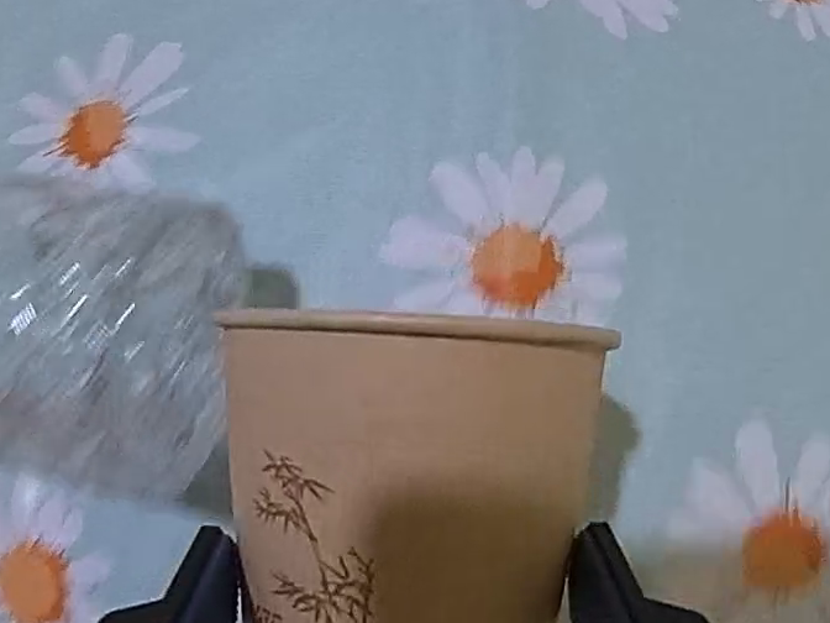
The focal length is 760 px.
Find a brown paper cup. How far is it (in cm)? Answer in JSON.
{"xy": [408, 540], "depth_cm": 10.1}
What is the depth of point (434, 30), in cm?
20.3
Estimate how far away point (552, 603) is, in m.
0.114
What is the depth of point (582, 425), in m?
0.110
